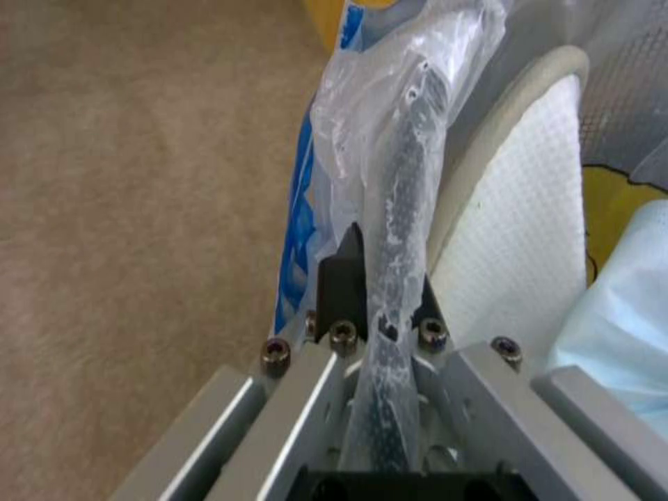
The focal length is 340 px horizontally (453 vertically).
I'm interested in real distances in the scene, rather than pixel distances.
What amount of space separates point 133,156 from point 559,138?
0.466 m

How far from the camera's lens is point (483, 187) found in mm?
129

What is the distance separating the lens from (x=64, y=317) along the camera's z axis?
353mm

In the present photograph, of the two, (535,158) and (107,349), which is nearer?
(535,158)

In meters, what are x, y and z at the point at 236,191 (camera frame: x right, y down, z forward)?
(-0.132, -0.061, 0.458)

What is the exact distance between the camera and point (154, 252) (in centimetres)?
40.3

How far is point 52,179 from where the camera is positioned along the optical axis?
399 millimetres

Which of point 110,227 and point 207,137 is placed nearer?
point 110,227

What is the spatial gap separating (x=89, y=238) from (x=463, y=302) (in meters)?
0.417

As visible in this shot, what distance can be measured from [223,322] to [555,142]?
357 mm

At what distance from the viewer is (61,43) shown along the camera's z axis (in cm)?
46.4

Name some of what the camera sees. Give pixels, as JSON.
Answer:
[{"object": "crinkly plastic liner", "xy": [390, 209]}]

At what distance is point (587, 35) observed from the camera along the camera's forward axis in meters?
0.142

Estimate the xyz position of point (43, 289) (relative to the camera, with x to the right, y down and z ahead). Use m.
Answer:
(-0.311, 0.030, 0.358)

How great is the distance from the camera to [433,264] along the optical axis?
0.447 feet

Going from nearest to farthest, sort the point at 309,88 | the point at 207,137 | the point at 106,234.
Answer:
the point at 106,234 < the point at 207,137 < the point at 309,88

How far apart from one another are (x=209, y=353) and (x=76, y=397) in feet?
0.418

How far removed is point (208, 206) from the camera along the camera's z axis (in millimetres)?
441
